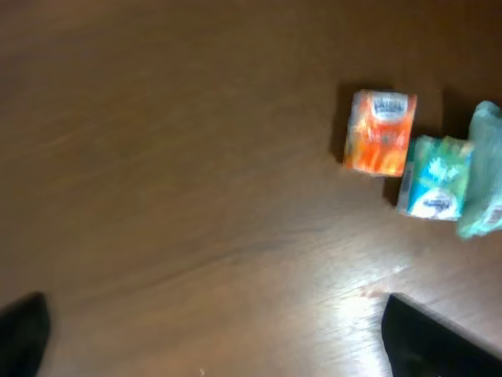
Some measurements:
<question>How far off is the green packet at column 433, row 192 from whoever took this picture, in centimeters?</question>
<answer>32.6</answer>
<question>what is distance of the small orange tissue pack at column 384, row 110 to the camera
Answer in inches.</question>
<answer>12.6</answer>
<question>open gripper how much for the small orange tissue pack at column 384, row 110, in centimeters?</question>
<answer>5.9</answer>
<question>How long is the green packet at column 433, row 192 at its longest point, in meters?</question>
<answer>0.077</answer>
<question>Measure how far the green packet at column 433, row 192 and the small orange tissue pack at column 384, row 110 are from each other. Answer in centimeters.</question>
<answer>9.3</answer>
